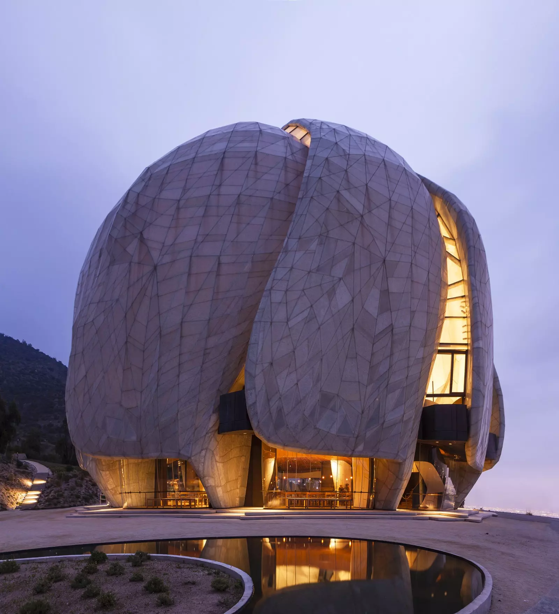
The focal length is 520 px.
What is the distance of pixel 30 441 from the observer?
67.6 metres

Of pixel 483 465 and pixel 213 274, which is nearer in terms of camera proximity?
pixel 213 274

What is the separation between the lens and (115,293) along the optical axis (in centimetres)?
2947

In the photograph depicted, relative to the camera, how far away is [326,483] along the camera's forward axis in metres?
29.0

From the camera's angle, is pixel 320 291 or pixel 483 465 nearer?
pixel 320 291

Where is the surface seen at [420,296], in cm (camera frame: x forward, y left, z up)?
(2800, -755, 55)

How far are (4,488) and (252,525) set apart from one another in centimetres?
2660

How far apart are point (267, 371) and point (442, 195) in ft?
52.2

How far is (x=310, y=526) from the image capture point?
1925 centimetres

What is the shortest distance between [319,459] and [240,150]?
18237 millimetres

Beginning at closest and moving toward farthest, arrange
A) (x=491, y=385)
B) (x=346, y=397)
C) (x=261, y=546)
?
(x=261, y=546)
(x=346, y=397)
(x=491, y=385)

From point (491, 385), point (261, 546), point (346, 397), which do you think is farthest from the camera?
point (491, 385)

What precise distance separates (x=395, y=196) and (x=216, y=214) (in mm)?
9899

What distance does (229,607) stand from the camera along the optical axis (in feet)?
26.9

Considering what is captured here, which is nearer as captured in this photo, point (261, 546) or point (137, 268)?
point (261, 546)

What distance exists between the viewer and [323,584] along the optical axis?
969cm

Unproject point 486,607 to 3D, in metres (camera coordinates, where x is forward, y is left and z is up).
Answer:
(8.38, -3.31, -4.80)

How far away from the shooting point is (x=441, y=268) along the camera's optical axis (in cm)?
2966

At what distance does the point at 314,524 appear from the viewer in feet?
66.8

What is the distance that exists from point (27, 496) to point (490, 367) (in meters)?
33.9

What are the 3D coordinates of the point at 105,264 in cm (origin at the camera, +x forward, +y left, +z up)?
(3081, 1021, 247)

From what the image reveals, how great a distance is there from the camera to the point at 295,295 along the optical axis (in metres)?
26.2

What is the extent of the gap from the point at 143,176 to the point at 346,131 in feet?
41.7
